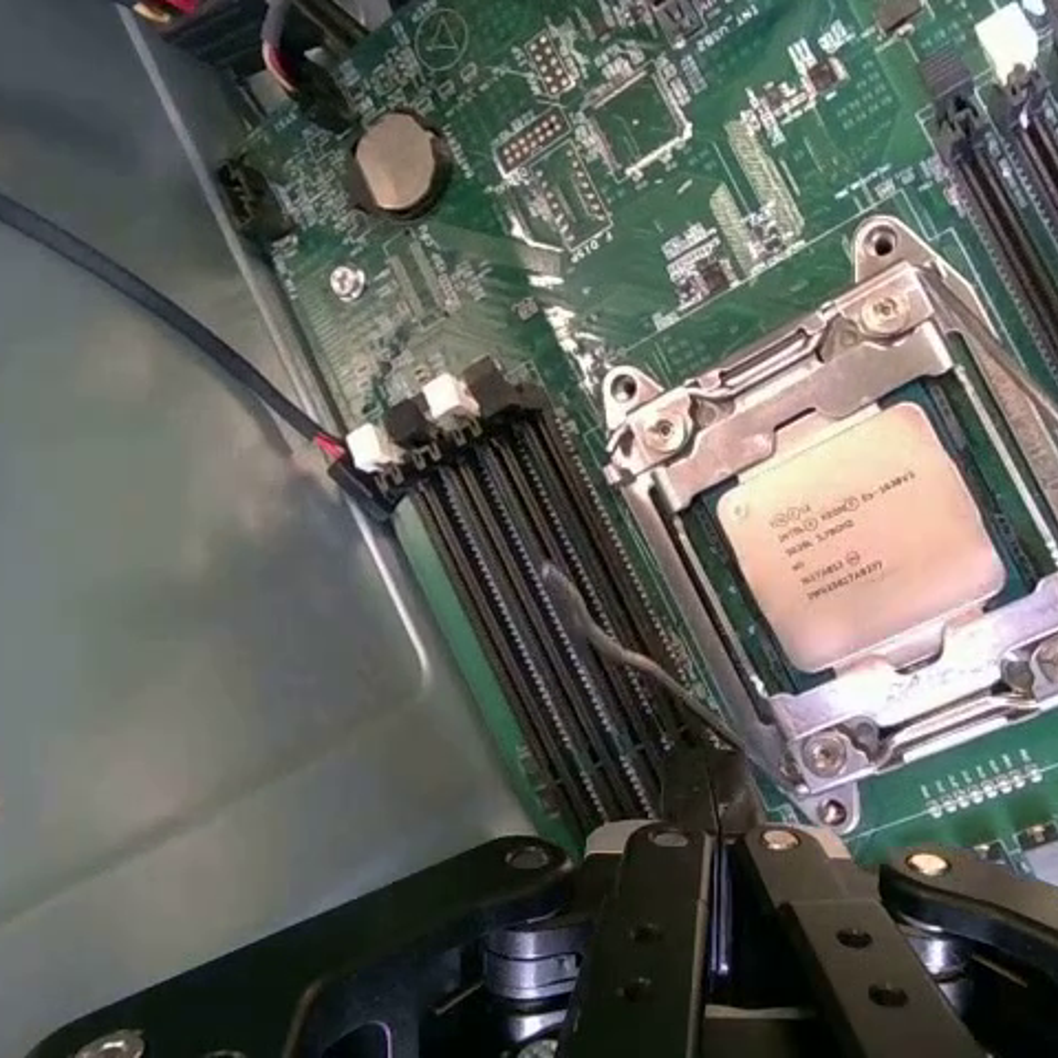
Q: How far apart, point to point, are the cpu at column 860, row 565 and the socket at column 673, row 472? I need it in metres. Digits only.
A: 0.040
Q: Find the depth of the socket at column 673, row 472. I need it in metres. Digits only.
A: 0.169
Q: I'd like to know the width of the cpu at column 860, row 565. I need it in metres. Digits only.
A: 0.043
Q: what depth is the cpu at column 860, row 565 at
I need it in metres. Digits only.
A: 0.159
